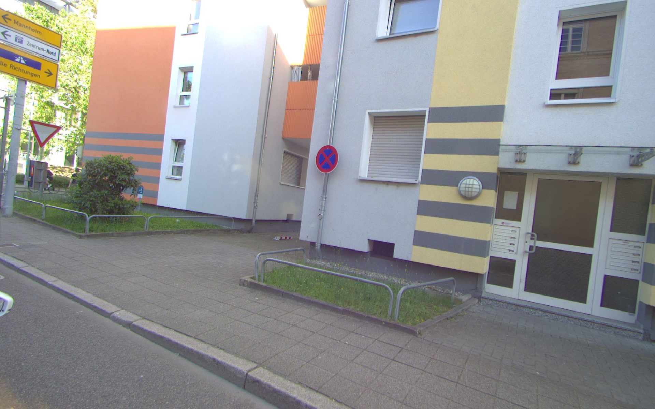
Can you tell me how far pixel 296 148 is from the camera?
14.3 metres

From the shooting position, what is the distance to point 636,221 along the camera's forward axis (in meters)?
5.10

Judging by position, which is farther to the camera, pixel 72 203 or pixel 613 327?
pixel 72 203

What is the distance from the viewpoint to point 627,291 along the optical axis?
5143 millimetres

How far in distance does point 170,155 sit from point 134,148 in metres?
2.15

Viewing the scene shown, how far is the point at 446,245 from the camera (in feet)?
19.7

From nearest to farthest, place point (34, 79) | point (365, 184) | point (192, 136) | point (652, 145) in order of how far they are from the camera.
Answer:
point (652, 145) < point (365, 184) < point (34, 79) < point (192, 136)

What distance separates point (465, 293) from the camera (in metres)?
5.98

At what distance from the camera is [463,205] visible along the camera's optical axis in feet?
19.4

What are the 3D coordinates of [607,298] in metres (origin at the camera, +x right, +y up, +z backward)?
(4.31, -1.27, -5.20)

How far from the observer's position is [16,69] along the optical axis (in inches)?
363

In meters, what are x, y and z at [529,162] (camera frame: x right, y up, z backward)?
(3.26, 0.80, -5.48)

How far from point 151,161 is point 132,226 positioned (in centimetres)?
557

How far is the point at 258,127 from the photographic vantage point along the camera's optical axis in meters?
11.9

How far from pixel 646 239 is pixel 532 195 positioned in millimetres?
1603

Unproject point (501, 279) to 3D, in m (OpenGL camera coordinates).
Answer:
(3.07, -1.12, -5.98)

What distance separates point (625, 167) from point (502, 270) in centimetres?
230

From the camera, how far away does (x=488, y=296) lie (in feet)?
19.2

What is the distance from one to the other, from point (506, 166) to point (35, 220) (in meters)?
11.5

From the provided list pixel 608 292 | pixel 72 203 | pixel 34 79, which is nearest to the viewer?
pixel 608 292

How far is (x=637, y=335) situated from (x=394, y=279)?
3529mm

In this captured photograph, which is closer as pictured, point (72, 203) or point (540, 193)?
point (540, 193)
